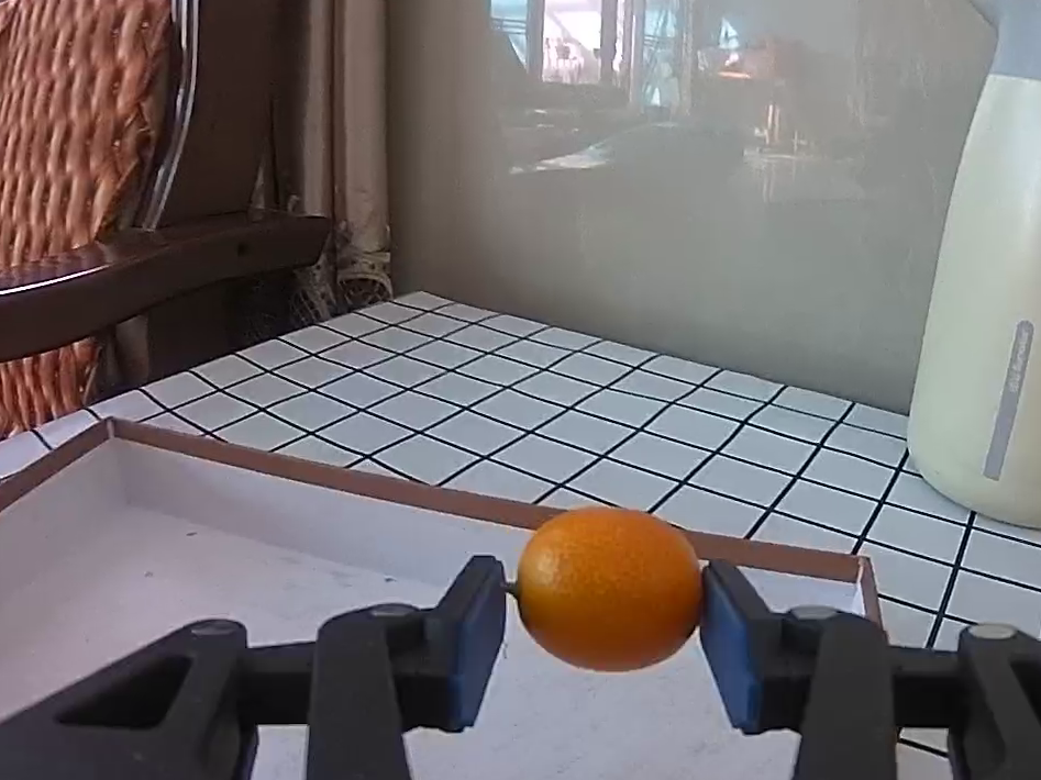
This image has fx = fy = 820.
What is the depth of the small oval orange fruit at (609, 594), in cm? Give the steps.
True size: about 2.8 cm
Opposite edges: (609, 508), (609, 670)
Apparent size = 670 - 508 = 162 px
Depth = focal length * true size / apparent size = 820 * 2.8 / 162 = 14.2 cm
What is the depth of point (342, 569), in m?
0.319
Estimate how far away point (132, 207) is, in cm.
59.8
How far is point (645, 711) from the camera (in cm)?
25.8
